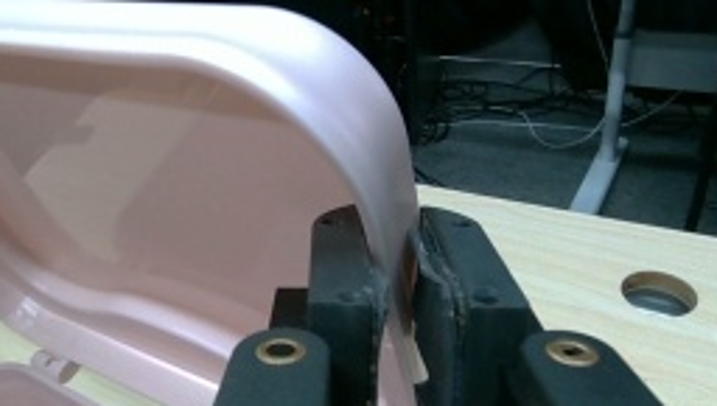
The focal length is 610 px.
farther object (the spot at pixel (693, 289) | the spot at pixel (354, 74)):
The spot at pixel (693, 289)
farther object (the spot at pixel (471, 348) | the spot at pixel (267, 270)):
The spot at pixel (267, 270)
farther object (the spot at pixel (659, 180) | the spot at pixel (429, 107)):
The spot at pixel (429, 107)
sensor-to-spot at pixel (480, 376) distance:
7.5 centimetres
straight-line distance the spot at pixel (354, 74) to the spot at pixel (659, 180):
180.8 centimetres
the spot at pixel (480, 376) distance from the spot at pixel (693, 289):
43.2 centimetres
